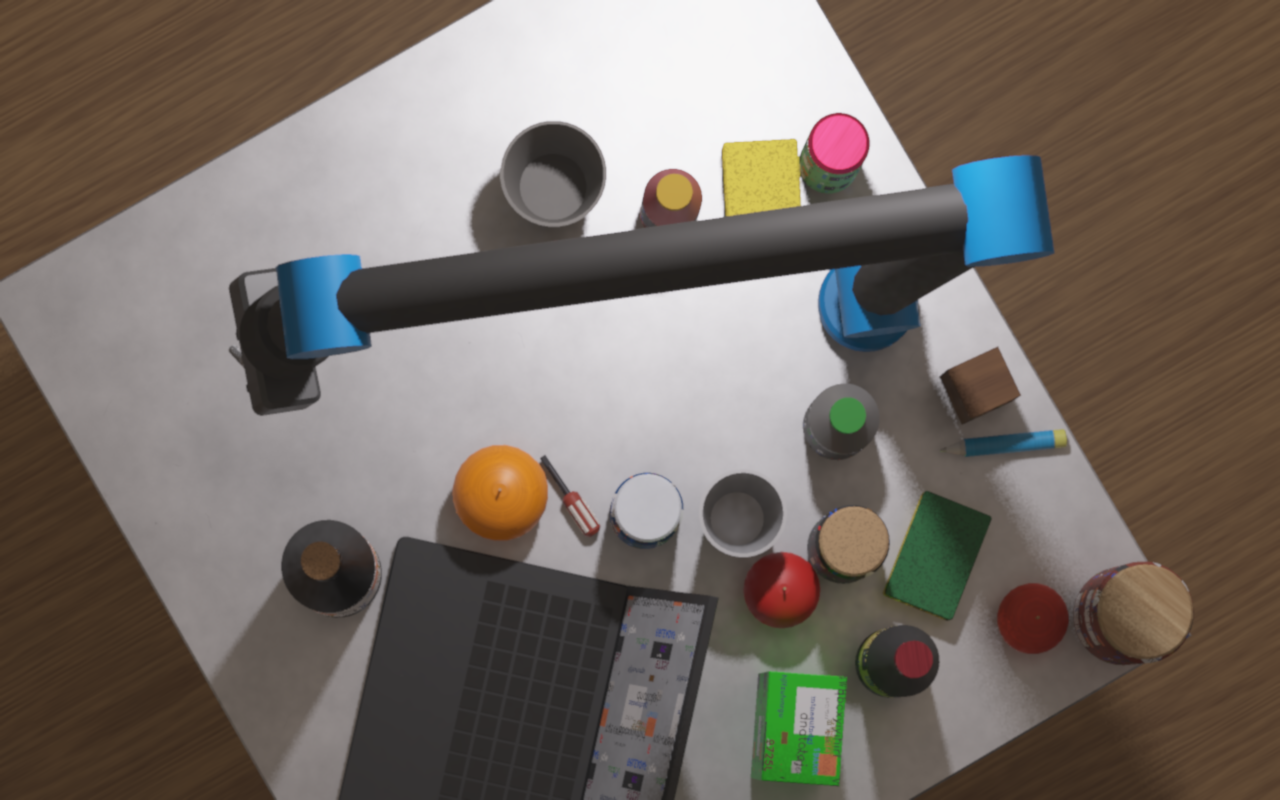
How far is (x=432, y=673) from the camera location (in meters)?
3.504

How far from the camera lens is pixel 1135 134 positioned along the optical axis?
14.669 ft

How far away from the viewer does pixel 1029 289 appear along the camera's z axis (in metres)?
4.455

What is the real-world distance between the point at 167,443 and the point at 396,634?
0.260 m

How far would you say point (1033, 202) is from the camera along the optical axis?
2939 millimetres

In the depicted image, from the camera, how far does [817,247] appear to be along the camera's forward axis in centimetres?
298.3

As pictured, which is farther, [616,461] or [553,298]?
[616,461]

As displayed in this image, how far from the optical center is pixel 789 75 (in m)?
3.565

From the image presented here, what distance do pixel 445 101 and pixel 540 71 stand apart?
87 millimetres

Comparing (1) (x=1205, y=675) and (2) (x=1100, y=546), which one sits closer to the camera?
(2) (x=1100, y=546)

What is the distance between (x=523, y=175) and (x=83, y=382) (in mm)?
422

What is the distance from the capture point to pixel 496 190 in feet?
11.648

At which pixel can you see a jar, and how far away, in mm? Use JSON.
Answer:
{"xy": [848, 544], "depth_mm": 3404}

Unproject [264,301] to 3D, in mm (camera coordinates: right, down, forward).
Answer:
(-294, -77, 3182)

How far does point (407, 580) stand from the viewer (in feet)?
11.514

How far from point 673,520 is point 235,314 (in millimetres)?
430

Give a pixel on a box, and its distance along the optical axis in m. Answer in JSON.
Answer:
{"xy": [798, 728], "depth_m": 3.349}

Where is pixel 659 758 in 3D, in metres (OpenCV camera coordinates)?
(0.016, 0.296, 3.356)
